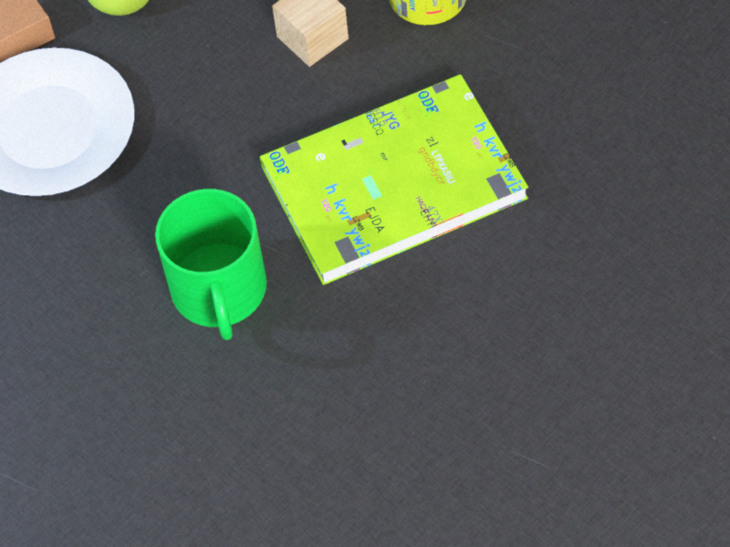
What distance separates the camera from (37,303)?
186.6 cm

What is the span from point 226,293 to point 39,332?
18.4 centimetres

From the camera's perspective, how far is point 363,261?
6.099ft

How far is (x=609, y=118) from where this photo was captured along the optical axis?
6.341ft

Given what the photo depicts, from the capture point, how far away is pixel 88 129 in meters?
1.954

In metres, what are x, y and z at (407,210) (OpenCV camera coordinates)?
(0.038, -0.058, 1.870)

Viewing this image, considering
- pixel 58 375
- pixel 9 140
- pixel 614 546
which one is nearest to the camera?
pixel 614 546

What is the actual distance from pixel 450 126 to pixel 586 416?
1.028 feet

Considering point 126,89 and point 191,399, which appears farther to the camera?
point 126,89

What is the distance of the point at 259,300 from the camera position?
6.065ft

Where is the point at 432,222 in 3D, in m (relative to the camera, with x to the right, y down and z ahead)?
(0.061, -0.046, 1.862)

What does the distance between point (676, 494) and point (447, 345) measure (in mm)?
241

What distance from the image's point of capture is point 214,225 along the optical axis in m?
1.855

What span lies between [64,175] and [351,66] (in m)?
0.294

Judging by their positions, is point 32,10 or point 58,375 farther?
point 32,10

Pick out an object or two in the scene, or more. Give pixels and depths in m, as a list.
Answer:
- plate (59, 120): 1.961 m
- cube (310, 26): 1.944 m

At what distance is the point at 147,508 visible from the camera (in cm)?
175.8

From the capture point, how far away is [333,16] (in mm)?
1950
